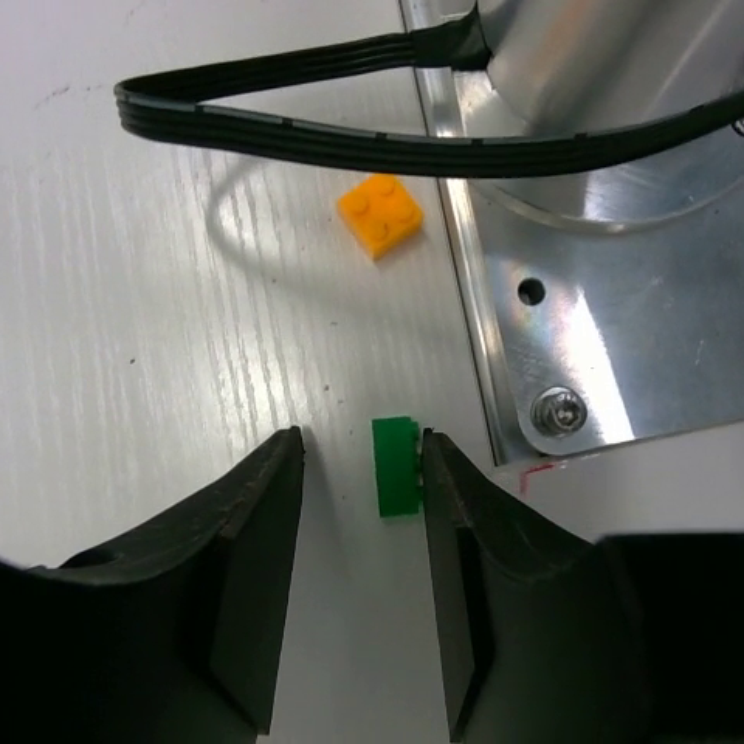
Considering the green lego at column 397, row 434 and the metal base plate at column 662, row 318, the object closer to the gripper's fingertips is the green lego.
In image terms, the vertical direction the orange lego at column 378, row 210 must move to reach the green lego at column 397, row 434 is down.
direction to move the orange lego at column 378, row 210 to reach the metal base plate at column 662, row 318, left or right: right
